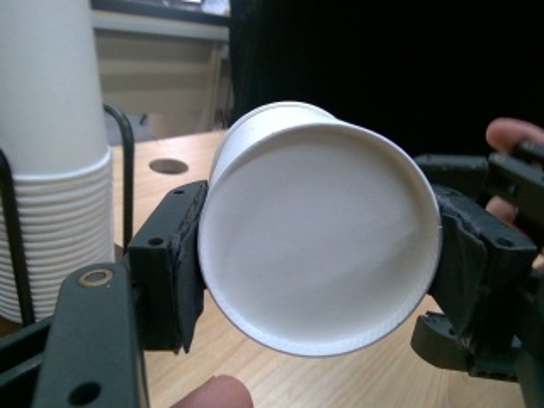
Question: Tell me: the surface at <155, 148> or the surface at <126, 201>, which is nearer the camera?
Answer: the surface at <126, 201>

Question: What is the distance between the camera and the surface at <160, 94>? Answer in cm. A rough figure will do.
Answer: 179 centimeters

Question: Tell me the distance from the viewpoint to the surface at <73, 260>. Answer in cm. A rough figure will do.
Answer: 21 centimeters

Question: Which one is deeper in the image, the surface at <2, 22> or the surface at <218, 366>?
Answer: the surface at <218, 366>

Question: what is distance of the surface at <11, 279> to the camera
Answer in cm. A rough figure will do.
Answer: 20 centimeters

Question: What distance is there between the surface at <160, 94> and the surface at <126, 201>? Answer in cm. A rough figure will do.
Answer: 171 centimeters

